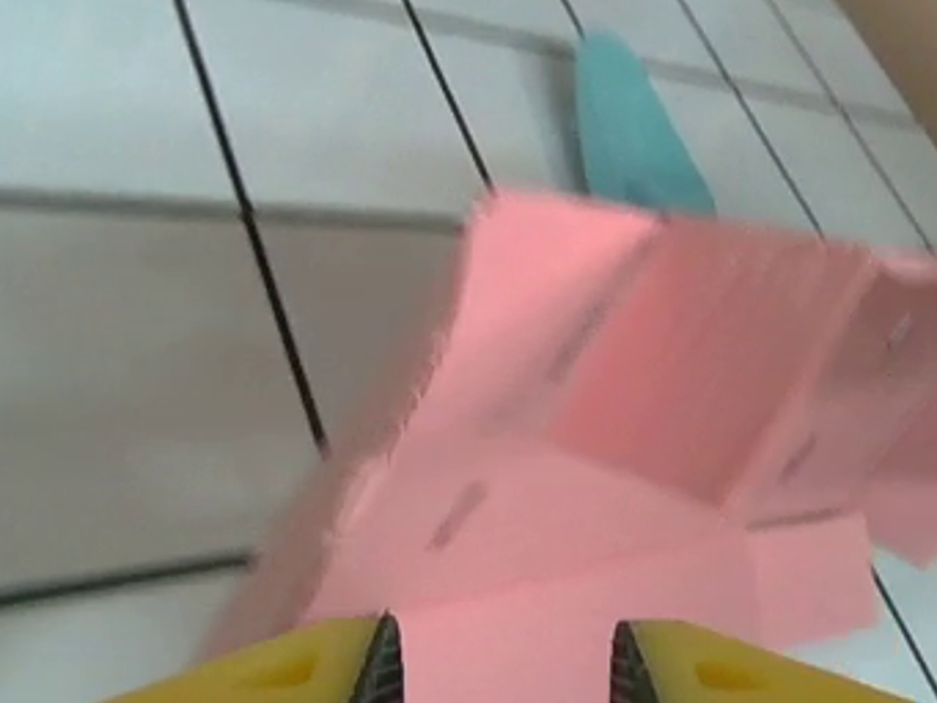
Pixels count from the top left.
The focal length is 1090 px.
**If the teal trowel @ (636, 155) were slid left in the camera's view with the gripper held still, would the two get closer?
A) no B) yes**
B) yes

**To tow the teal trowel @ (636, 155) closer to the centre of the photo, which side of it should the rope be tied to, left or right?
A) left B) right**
A) left

